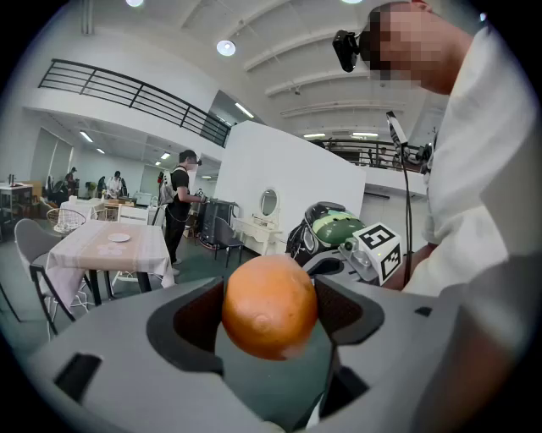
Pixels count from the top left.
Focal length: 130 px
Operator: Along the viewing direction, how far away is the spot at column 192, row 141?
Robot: 2.98 m.
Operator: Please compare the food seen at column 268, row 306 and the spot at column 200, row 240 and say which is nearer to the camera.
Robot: The food seen at column 268, row 306.
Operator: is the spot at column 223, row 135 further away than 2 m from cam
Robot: Yes.
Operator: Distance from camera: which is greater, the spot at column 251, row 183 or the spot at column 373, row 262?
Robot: The spot at column 251, row 183.
